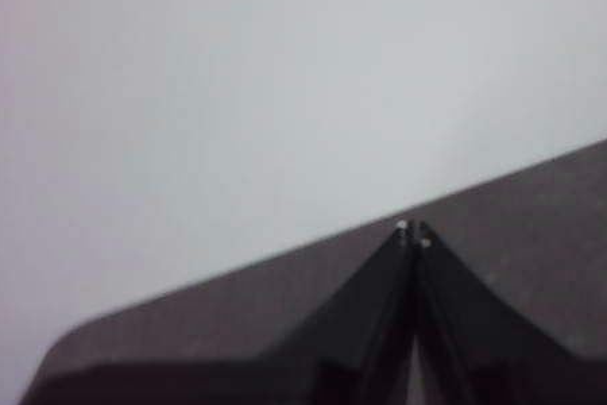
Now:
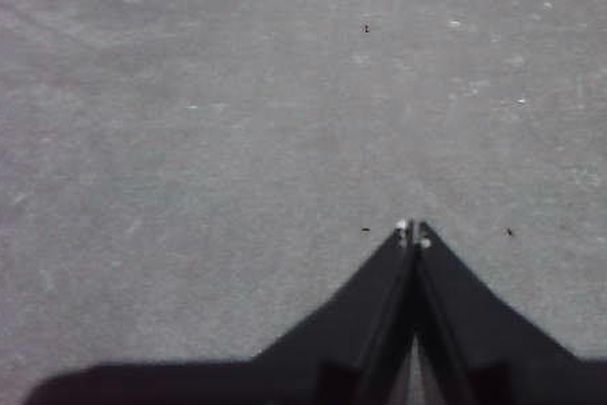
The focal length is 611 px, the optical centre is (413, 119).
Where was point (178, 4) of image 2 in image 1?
hidden
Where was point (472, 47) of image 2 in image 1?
hidden
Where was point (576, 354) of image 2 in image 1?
on the gripper
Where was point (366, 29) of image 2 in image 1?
hidden
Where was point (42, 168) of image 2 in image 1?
out of view
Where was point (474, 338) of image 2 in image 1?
on the gripper
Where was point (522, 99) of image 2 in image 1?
out of view
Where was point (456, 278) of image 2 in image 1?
on the gripper
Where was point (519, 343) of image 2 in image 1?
on the gripper
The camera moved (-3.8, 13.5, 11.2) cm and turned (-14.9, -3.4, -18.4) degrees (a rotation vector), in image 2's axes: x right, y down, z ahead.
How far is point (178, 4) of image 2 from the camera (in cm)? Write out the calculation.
In image 1: hidden, so can't triangulate
Depth ≈ 54.6 cm
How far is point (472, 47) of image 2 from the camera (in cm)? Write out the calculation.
In image 1: hidden, so can't triangulate
Depth ≈ 48.9 cm
